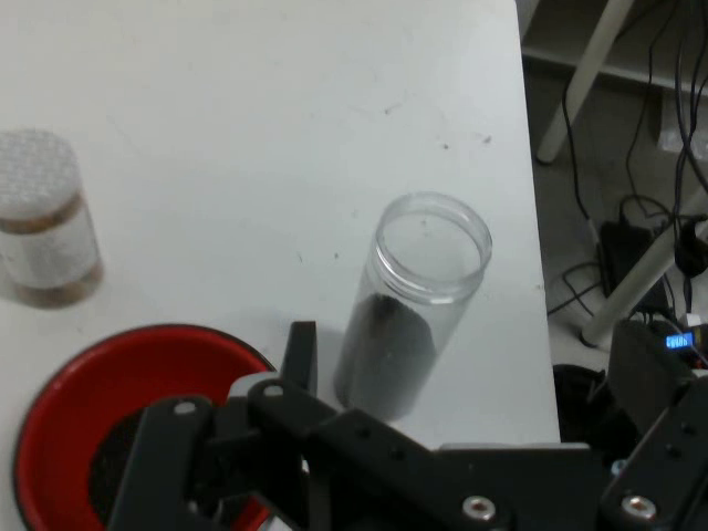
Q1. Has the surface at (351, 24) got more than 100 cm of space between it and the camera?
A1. no

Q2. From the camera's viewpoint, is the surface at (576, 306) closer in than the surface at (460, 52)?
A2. no

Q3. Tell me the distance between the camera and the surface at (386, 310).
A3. about 36.5 cm

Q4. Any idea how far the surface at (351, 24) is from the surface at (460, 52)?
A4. about 12.5 cm

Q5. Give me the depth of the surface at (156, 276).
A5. about 52.1 cm

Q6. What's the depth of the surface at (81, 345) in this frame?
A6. about 47.8 cm

